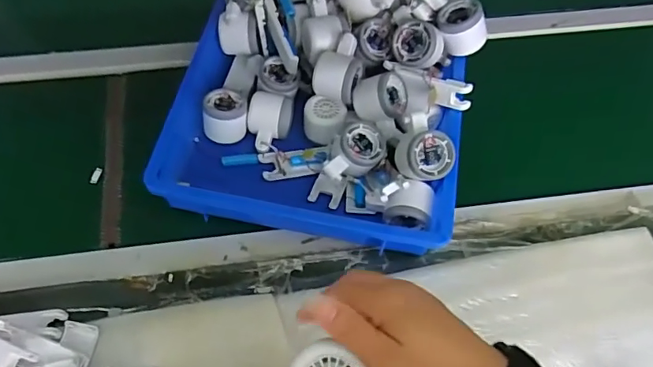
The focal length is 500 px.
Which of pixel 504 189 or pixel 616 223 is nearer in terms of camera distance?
pixel 616 223

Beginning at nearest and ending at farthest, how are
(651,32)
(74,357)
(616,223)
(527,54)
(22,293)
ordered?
(74,357) → (22,293) → (616,223) → (651,32) → (527,54)

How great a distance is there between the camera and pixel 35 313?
555mm

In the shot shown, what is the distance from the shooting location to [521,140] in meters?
1.142

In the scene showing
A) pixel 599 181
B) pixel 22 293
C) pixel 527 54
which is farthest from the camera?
pixel 527 54

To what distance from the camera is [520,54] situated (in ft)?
3.661

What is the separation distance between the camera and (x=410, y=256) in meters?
0.632

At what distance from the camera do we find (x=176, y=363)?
1.702ft

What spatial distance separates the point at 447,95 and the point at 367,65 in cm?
11.4

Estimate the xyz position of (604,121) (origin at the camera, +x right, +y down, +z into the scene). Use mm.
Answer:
(530, -115, 988)

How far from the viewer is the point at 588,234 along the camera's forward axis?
0.651 metres

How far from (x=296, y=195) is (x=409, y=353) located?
381 millimetres

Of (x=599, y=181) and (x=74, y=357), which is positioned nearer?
(x=74, y=357)

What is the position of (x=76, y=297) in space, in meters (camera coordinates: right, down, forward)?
(-0.298, 0.136, 0.579)

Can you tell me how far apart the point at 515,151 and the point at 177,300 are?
0.857 m

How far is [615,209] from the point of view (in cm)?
66.5

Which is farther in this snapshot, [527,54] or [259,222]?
[527,54]

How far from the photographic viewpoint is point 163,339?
0.530 metres

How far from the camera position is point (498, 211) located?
68.3 centimetres

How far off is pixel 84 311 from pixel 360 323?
1.340ft

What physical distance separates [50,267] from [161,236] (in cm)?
13.5

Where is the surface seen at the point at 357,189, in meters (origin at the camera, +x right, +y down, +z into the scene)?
(0.040, 0.009, 0.654)

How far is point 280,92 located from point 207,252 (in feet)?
0.798
